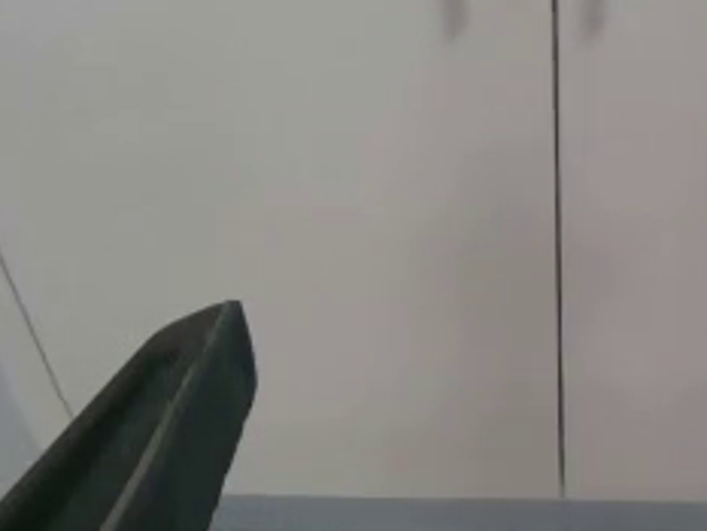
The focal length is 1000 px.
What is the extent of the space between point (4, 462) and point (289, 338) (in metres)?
0.254

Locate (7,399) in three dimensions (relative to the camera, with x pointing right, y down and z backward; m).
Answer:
(-0.272, 0.111, -0.857)

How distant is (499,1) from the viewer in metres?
0.614

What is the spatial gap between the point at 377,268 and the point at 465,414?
159 millimetres

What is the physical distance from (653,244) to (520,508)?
1.214 feet

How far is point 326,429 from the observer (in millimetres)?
847

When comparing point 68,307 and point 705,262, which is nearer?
point 705,262

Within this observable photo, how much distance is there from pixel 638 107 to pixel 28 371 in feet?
1.728

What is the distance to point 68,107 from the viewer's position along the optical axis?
2.328ft

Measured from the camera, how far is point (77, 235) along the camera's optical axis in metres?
0.769

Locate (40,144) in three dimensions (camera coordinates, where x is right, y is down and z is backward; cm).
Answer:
(-20.3, -7.8, -72.8)

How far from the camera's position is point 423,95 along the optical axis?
2.161 feet

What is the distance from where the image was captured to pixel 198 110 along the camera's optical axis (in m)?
0.694

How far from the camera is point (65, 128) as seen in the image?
719 millimetres

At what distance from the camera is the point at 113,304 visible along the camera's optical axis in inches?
31.55

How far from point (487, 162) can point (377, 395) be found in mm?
236

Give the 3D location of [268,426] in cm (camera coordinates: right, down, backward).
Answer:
(-6.8, 13.6, -85.0)

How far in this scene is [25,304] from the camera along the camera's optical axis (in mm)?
814

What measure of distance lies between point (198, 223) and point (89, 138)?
0.291 feet
